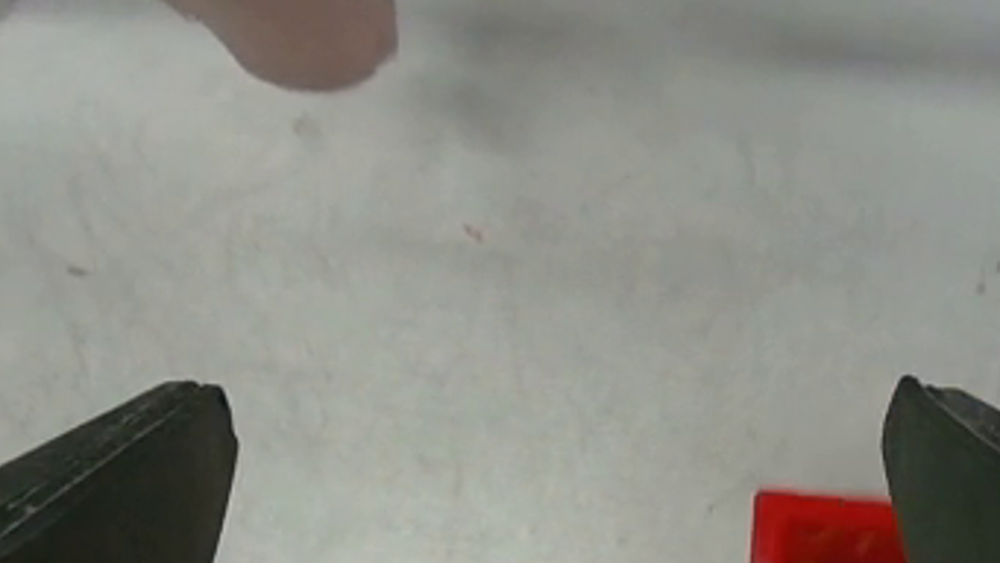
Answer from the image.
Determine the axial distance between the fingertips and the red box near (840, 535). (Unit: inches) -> 3 inches
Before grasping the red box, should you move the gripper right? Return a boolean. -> true
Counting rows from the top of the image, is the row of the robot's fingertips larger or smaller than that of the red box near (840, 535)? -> smaller
